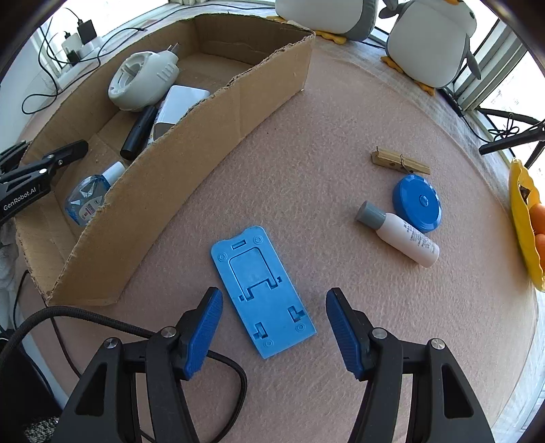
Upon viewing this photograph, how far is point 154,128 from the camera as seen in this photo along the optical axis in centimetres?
10.9

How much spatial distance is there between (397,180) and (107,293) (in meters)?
0.231

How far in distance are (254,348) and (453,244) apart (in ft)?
0.637

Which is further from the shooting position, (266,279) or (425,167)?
(425,167)

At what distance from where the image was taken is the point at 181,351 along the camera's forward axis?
0.066 meters

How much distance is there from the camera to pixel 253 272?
12.4 cm

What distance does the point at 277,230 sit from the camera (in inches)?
5.31

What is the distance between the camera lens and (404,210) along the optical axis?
13.5 centimetres

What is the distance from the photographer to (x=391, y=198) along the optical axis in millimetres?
148

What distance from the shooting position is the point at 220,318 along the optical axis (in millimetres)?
120

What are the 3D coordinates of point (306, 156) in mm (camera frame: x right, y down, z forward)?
(25, -61, 150)

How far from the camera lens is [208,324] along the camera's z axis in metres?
0.092

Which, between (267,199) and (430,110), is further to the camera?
(430,110)

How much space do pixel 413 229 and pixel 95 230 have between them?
0.182 metres

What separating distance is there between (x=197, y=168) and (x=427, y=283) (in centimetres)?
18.9

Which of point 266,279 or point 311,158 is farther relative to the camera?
point 311,158

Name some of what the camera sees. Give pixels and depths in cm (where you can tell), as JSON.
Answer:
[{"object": "round blue disc", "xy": [417, 203], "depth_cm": 13.5}, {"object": "yellow bowl", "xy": [521, 222]}, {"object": "wooden clothespin", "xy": [400, 163], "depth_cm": 14.5}, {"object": "flat blue plastic phone stand", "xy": [262, 290], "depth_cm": 12.1}, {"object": "grey cap", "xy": [372, 216], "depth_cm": 12.8}]

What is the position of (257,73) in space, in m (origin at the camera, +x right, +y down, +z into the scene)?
(-0.009, -0.092, 0.092)
